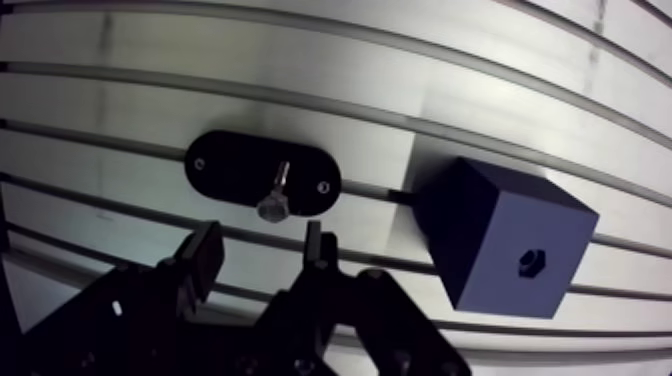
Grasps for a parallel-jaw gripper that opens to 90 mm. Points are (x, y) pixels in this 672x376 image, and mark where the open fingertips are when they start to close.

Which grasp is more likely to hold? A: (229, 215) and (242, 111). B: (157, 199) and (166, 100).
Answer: A

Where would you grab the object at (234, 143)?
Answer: [[280, 239], [303, 139]]

